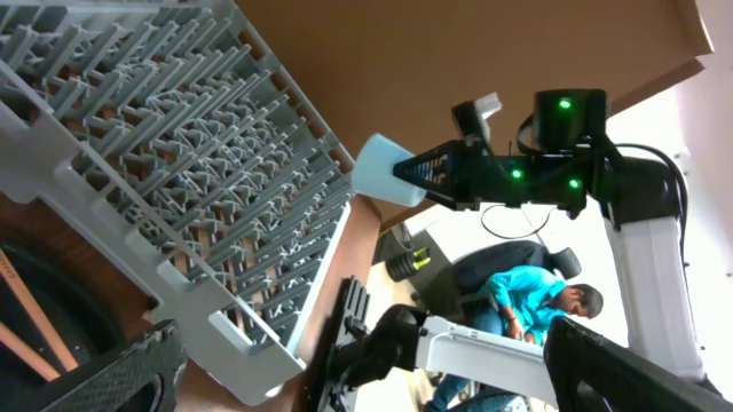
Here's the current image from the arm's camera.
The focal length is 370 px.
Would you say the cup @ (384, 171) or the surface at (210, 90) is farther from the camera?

the surface at (210, 90)

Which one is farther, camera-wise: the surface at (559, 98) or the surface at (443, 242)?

the surface at (443, 242)

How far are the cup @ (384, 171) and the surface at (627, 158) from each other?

253 millimetres

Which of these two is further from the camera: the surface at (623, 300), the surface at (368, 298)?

the surface at (368, 298)

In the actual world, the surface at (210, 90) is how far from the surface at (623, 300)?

660 millimetres

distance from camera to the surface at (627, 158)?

372 millimetres

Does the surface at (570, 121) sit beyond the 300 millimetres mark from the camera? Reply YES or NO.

YES

